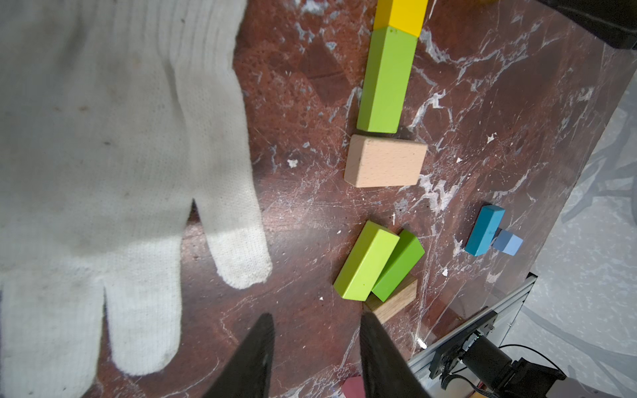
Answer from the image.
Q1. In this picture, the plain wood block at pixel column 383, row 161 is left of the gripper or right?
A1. right

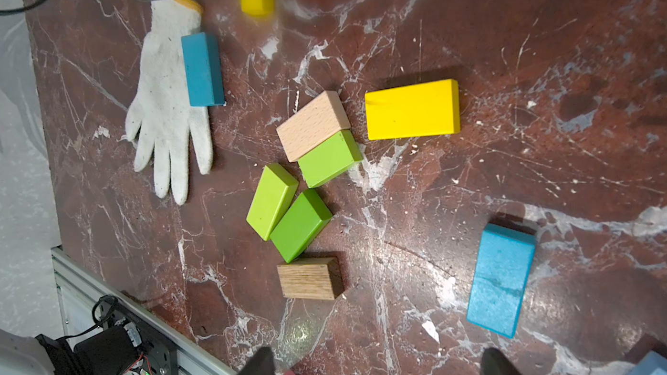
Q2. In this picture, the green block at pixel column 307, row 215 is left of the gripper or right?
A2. left

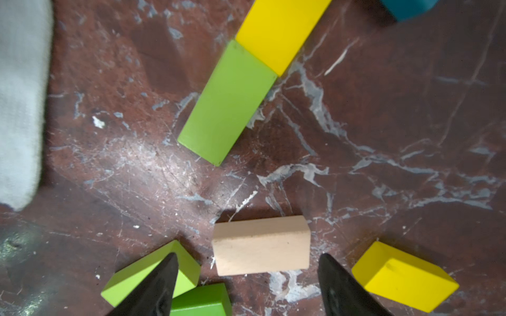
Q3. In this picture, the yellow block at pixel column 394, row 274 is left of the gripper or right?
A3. right

